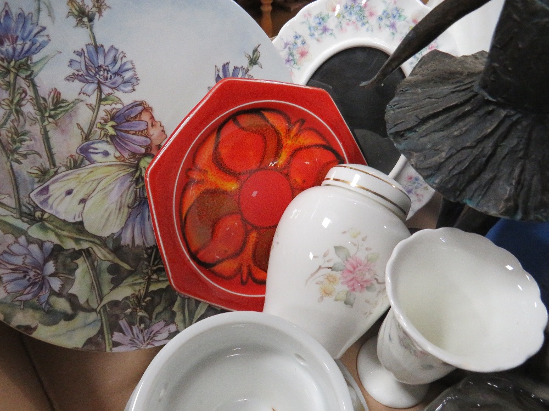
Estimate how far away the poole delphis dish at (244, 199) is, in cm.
37.2
